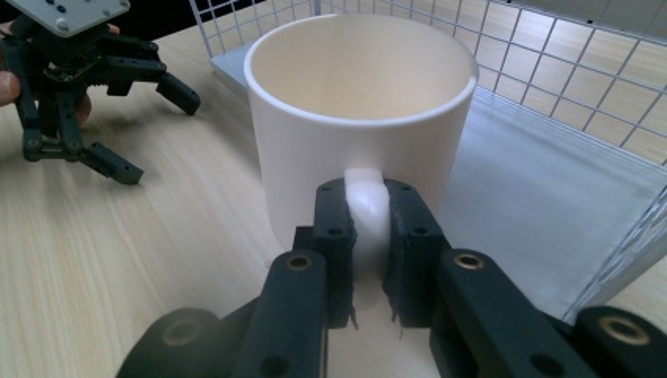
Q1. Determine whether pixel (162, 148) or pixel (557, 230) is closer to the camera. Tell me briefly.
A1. That's pixel (557, 230).

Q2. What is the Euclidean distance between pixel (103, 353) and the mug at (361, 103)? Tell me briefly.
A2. That's roughly 204 mm.

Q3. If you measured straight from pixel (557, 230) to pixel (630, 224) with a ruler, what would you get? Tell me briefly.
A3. Around 43 mm, point to point.

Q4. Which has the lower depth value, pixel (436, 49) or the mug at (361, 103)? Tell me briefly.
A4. Going with pixel (436, 49).

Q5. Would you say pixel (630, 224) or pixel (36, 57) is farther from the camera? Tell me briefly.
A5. Pixel (36, 57) is further away.

